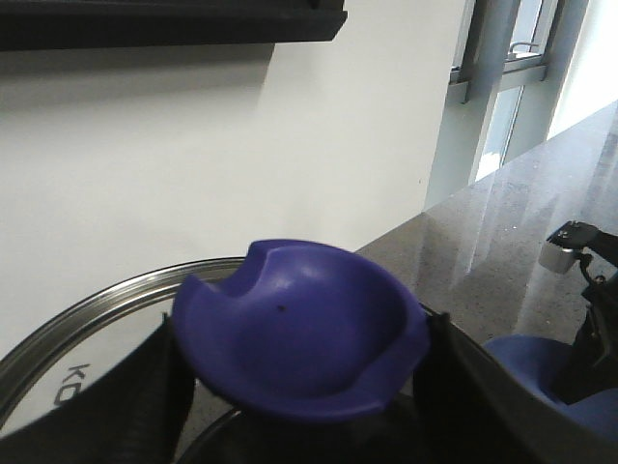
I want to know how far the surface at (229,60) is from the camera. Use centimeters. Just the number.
39

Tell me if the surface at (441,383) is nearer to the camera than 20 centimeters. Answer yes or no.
yes

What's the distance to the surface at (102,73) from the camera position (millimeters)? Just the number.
317

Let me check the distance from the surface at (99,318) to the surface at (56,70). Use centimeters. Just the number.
19

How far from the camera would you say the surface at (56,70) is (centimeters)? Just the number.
29

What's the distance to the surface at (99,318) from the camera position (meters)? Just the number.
0.18

